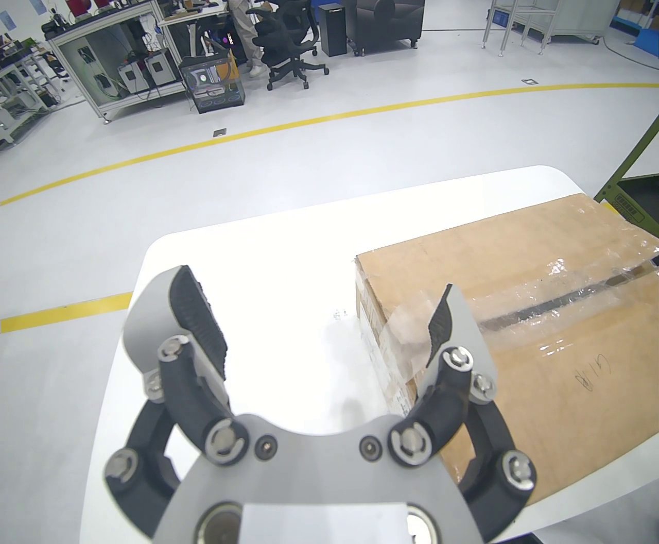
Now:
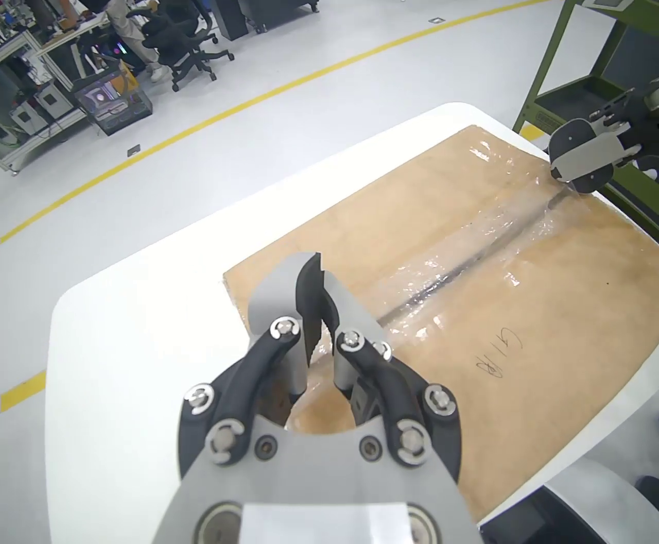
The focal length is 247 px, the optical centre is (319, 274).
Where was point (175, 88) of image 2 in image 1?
[269, 87]
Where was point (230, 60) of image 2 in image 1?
[325, 74]
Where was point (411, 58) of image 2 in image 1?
[498, 111]
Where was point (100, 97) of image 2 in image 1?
[202, 77]
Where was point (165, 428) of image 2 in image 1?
[233, 374]
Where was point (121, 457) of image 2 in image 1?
hidden
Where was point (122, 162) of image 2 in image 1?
[207, 140]
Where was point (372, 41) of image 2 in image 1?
[463, 87]
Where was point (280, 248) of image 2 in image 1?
[409, 244]
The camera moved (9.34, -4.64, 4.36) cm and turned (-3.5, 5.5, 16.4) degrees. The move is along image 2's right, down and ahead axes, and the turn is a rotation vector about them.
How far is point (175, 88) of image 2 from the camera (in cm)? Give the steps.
Match in image 1: (269, 87)
Lens distortion: too large to triangulate
Estimated depth ≈ 228.1 cm
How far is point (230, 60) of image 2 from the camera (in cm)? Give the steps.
Match in image 1: (325, 74)
Lens distortion: too large to triangulate
Estimated depth ≈ 244.1 cm
